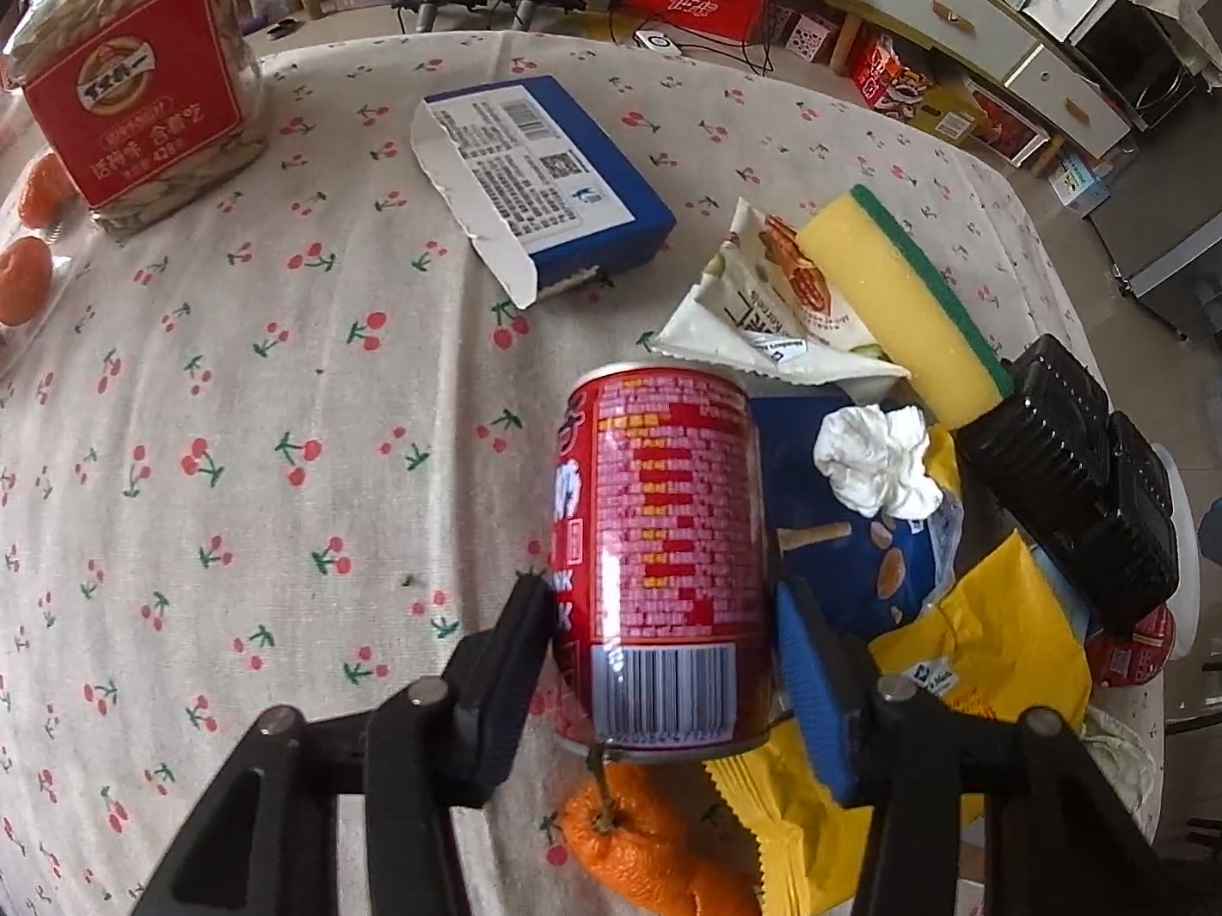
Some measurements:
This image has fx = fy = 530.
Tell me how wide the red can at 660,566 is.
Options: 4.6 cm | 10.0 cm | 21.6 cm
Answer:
4.6 cm
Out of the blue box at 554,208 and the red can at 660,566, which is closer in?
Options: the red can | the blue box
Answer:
the red can
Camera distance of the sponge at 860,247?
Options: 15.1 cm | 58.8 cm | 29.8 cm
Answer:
15.1 cm
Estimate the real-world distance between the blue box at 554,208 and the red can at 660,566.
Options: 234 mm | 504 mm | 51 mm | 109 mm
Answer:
109 mm
